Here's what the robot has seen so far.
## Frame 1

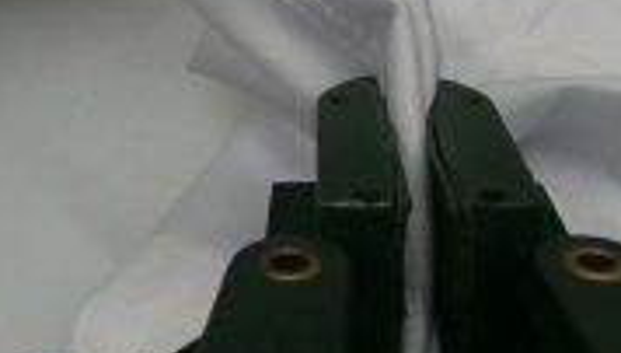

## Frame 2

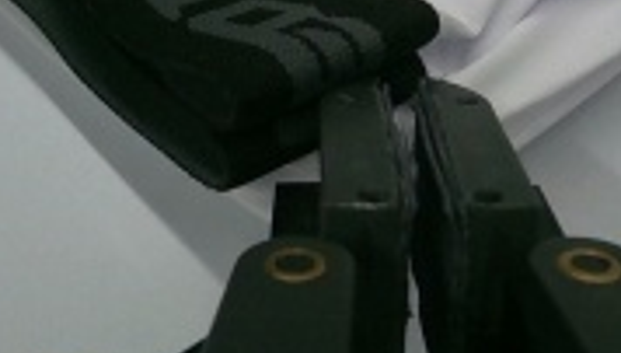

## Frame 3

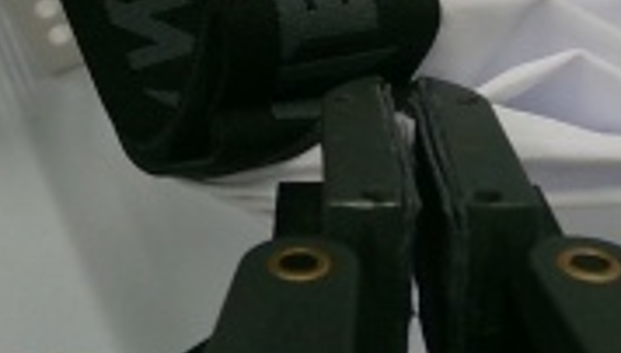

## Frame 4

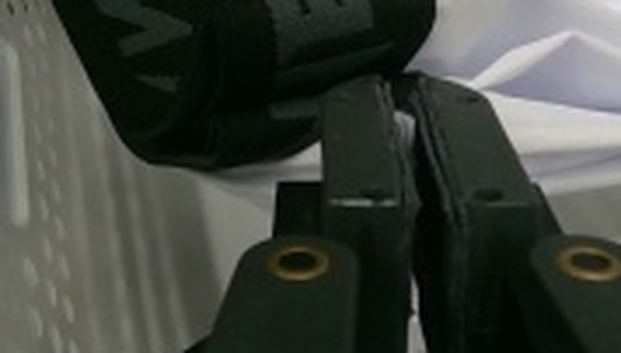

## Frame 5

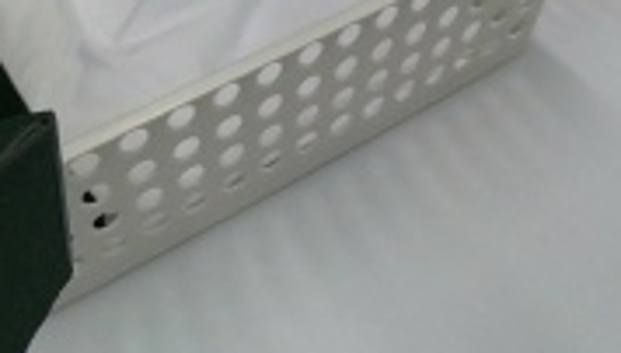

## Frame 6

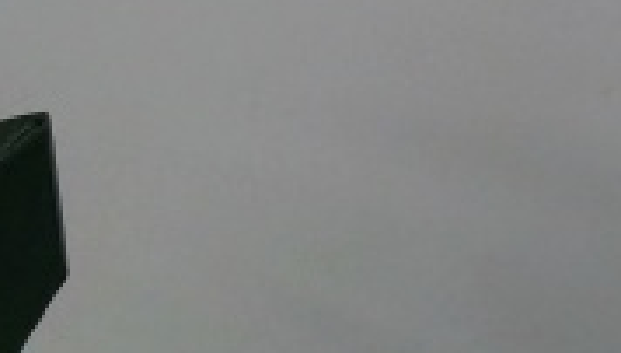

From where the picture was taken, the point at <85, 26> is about 0.26 m away.
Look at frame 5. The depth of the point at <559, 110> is 0.31 m.
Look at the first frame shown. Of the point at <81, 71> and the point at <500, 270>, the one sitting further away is the point at <81, 71>.
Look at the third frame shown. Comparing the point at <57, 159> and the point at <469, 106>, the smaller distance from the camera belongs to the point at <469, 106>.
